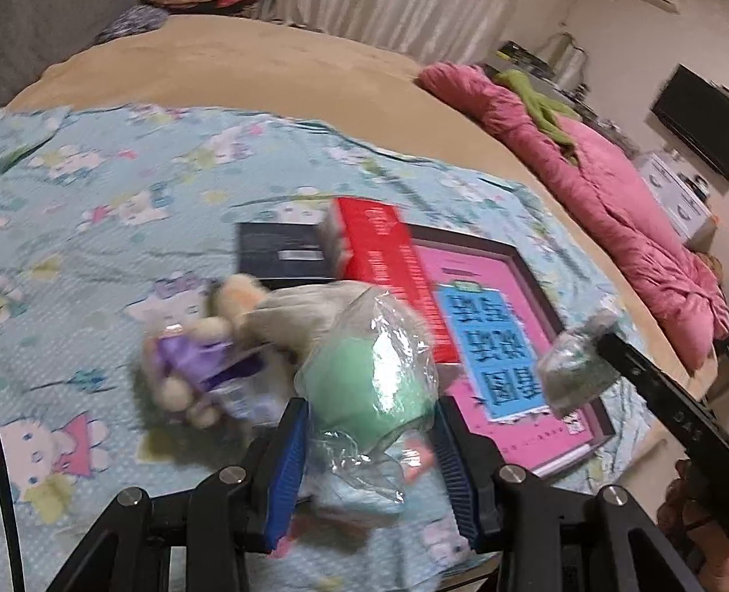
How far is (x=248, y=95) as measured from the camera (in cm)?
59.6

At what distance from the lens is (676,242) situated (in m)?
0.799

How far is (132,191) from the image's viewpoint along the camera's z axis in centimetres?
34.1

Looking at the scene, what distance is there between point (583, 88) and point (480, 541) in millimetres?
3301

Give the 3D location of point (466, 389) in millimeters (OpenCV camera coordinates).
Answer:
(97, 89, 320)

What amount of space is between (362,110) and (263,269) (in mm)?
626

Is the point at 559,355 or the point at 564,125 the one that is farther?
the point at 564,125

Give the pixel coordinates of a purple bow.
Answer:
[198, 368]

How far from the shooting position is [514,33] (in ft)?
7.986

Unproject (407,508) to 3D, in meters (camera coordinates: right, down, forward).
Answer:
(0.031, 0.156, 0.227)

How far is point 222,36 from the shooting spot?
0.905 meters

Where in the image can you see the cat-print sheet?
(59, 235)

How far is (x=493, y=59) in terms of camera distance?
8.476ft

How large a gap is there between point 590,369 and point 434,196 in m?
0.421

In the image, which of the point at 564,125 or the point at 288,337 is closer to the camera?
the point at 288,337

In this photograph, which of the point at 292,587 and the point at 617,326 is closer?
the point at 292,587

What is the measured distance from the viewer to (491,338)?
0.380 metres

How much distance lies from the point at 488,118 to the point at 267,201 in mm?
892

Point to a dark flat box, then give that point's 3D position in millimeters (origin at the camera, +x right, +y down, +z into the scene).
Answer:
(282,253), at (-65, -34, 276)

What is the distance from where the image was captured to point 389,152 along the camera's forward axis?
61.6cm
